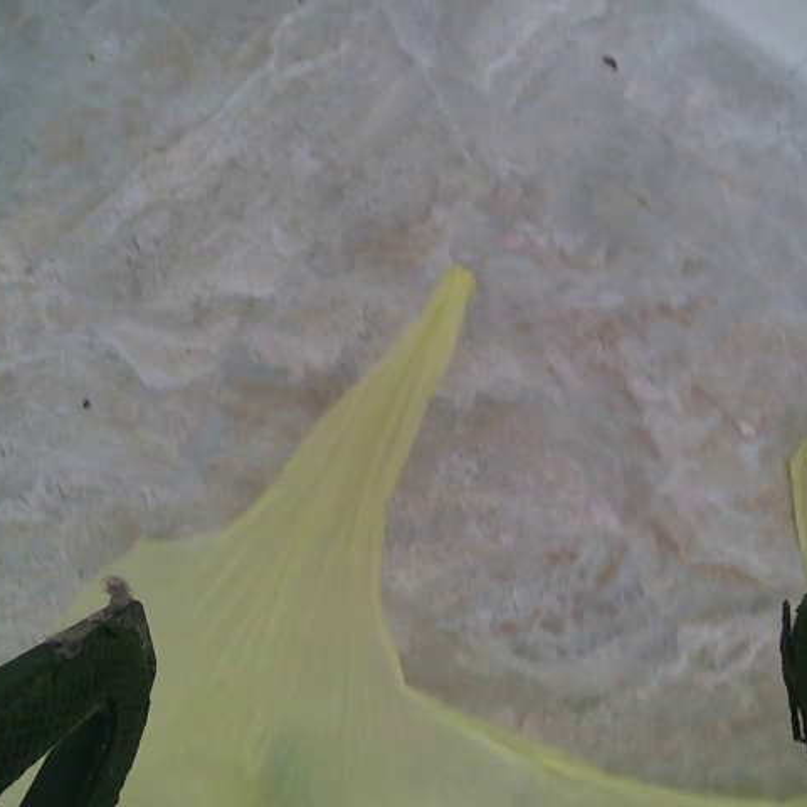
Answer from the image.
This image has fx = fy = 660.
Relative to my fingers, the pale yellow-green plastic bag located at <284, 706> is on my left.
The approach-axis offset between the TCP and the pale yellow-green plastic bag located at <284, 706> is 7 cm.
